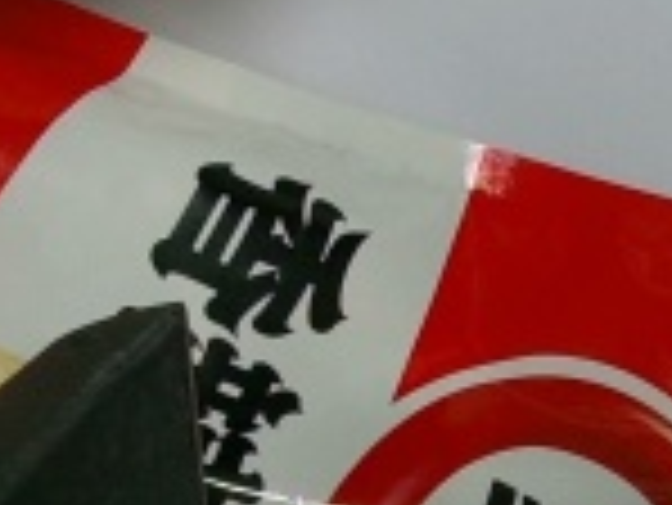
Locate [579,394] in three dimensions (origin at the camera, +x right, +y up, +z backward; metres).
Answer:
(0.035, -0.020, -0.135)

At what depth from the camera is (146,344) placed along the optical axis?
0.09m

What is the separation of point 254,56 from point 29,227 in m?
0.05

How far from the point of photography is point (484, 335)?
141mm

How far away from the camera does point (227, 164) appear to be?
14.9 centimetres

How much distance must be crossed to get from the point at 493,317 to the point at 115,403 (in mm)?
74

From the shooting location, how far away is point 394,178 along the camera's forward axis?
0.514 ft

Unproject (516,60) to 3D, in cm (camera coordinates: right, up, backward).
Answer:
(3.3, 3.5, -17.7)

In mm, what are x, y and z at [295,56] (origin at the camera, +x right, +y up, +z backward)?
(-6, 33, -173)

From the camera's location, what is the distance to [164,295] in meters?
0.14

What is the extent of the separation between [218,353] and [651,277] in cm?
6.6

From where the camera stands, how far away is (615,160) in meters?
0.17

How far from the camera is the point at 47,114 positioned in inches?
5.79

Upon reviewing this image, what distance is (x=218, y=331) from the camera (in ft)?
0.45

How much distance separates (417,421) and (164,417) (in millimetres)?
52

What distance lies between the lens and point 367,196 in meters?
0.15

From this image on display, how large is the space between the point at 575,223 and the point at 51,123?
3.09 inches

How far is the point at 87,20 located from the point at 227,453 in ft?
0.26
